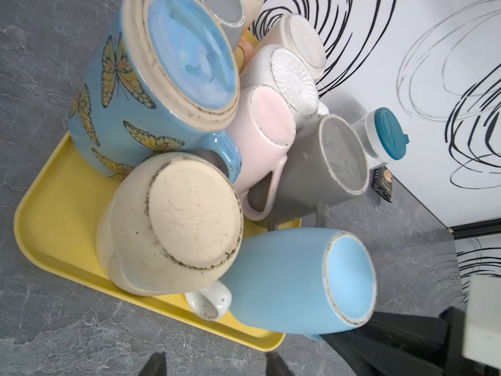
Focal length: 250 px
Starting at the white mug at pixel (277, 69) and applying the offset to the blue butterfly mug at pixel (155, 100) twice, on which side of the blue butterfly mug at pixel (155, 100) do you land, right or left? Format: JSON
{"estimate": "left"}

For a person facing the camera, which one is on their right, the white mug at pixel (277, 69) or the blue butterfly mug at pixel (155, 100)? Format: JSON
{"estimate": "the blue butterfly mug"}

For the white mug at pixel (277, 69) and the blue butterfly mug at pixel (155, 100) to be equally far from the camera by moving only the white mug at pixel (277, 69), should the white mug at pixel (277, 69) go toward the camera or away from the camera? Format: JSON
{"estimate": "toward the camera"}

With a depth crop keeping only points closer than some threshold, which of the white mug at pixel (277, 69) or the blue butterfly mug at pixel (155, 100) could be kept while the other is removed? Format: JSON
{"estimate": "the blue butterfly mug"}

